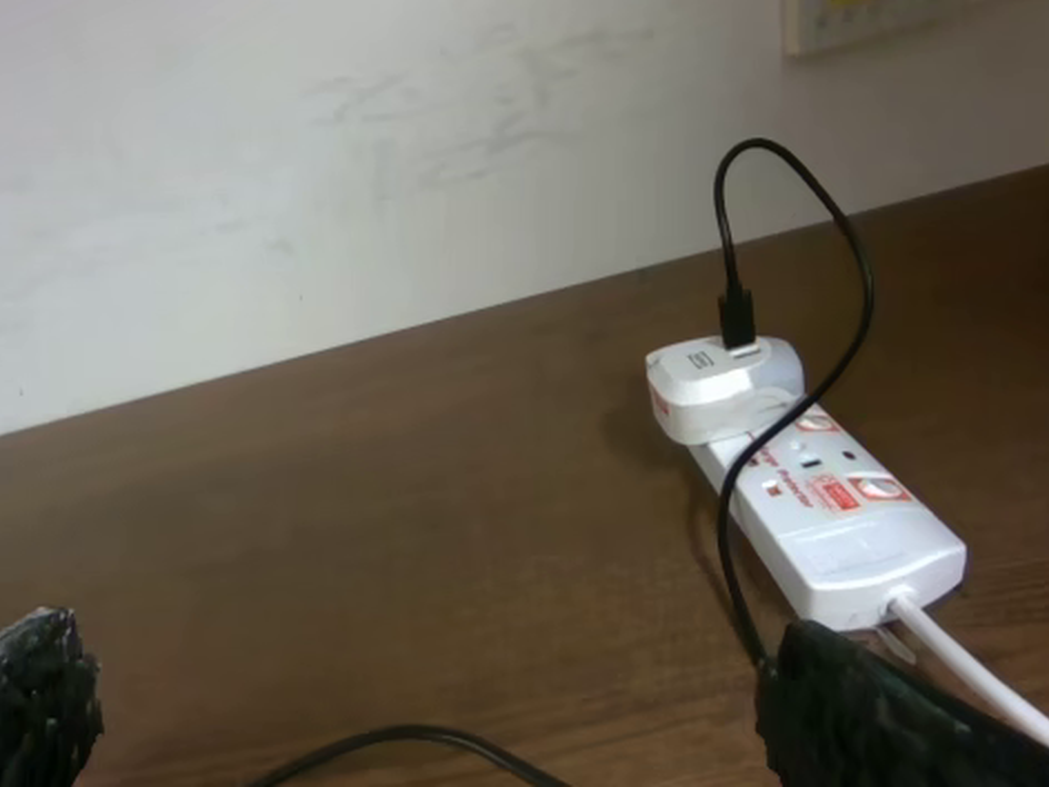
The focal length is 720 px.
(1) To pick up the white adapter located at (x=723, y=394), how wide is it across?
Solution: It's about 4.9 cm across.
(2) From this vantage point, how far off is the white adapter located at (x=723, y=394)?
Solution: Roughly 34.4 cm from the viewpoint.
(3) Along its longest axis, how long is the white adapter located at (x=723, y=394)?
Solution: Around 7.2 cm, longest side.
